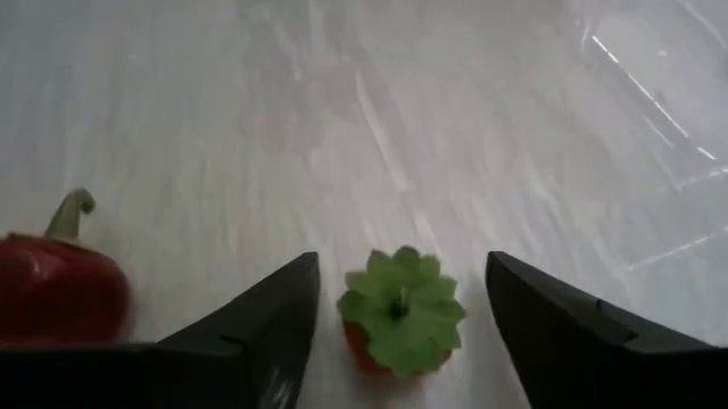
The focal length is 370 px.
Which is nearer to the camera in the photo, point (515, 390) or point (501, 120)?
point (515, 390)

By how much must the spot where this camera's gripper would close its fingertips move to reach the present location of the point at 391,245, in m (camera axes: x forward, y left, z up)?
(0.022, 0.003, 0.005)

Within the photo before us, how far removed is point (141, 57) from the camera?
178 mm

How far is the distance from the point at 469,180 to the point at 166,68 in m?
0.149

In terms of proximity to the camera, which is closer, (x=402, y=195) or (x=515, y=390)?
(x=515, y=390)

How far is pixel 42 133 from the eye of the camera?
0.155 meters

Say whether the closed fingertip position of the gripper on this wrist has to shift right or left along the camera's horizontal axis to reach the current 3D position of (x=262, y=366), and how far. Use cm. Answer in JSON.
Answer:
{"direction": "left", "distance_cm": 3.0}

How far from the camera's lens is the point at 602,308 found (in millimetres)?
71

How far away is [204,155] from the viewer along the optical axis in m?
0.150

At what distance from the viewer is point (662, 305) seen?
121 mm

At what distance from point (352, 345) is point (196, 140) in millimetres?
108

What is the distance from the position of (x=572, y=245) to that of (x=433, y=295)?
0.218 feet

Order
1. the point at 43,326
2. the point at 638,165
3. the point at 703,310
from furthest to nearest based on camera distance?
the point at 638,165 > the point at 703,310 > the point at 43,326

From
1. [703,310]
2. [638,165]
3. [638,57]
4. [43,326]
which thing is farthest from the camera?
[638,57]

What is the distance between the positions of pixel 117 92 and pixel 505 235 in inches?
7.01

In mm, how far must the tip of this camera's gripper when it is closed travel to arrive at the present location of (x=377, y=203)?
37

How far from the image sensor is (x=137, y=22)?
0.190 m

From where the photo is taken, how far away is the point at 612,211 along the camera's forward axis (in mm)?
138

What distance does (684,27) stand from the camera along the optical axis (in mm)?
190

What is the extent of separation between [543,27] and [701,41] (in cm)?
7.8

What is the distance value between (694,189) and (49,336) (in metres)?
0.217

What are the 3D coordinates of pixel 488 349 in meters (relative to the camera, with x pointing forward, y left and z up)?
(0.115, -0.037, -0.044)

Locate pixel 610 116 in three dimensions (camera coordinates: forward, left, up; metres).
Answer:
(0.161, -0.105, 0.040)

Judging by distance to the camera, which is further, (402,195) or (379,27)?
(379,27)

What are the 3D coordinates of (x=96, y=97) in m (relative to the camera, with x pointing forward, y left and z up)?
(0.165, 0.123, 0.050)

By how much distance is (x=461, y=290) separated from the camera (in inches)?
4.87

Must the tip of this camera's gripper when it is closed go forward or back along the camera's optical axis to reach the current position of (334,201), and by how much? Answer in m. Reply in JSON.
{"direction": "forward", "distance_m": 0.031}
